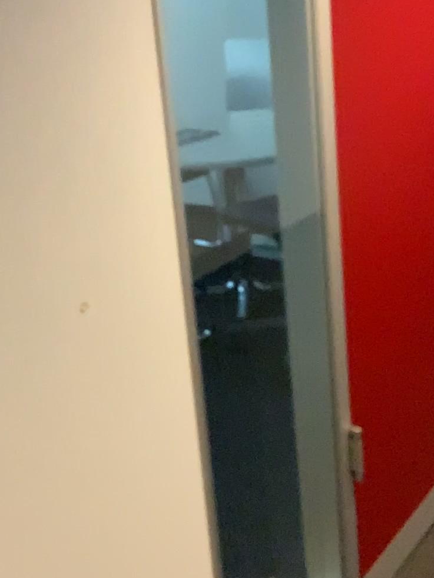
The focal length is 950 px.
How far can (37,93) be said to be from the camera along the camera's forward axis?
116 centimetres

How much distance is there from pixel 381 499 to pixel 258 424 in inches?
35.1

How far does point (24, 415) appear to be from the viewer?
4.01 feet

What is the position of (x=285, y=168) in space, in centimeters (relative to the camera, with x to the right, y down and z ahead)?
(13, -23, 180)

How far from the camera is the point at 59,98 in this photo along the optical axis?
1.20 m

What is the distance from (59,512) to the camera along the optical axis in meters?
1.31

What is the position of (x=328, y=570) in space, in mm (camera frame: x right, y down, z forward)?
(247, 621, 2149)

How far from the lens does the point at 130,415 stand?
1410 millimetres

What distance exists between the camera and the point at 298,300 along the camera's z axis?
1.90 metres

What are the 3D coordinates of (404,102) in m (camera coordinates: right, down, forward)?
(0.41, -0.41, 2.10)

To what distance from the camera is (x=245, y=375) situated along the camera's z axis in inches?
136

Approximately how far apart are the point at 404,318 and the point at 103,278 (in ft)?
3.64

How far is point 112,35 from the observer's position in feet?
4.14

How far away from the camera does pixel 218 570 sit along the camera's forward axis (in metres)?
2.39

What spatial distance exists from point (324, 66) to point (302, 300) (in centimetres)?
46
